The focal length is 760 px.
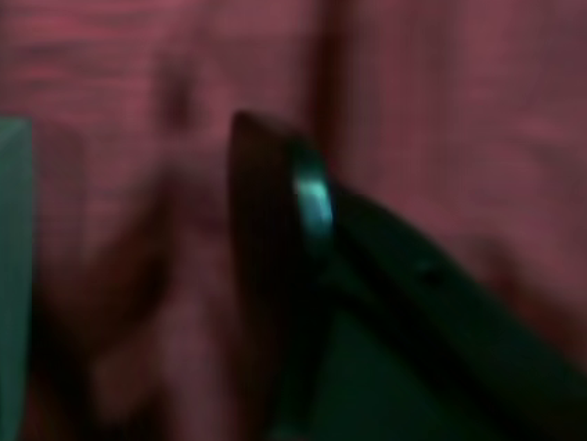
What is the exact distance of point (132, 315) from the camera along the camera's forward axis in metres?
0.136

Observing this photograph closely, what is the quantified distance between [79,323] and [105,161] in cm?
3.0

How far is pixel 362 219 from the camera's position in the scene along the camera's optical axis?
0.086 meters

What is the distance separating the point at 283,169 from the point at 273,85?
0.211 feet

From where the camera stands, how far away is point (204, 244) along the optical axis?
0.140 m

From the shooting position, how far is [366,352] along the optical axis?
78mm

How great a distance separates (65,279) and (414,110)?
7.5cm

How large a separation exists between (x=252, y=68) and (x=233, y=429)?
0.068 meters

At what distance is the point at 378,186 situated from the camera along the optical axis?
0.152m

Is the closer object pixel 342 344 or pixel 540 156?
pixel 342 344

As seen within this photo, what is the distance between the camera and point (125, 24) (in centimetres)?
14.3

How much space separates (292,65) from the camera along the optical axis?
0.152 m

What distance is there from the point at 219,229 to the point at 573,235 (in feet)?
0.222

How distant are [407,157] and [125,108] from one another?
5.5cm

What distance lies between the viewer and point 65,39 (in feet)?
0.460

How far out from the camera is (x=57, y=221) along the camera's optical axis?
13.6 centimetres

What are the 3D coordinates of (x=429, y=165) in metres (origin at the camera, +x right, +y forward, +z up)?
(0.025, 0.155, 0.011)

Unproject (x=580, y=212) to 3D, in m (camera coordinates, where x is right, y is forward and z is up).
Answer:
(0.053, 0.160, 0.002)

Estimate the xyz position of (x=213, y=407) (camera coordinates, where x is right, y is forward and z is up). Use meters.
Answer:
(-0.015, 0.135, -0.032)
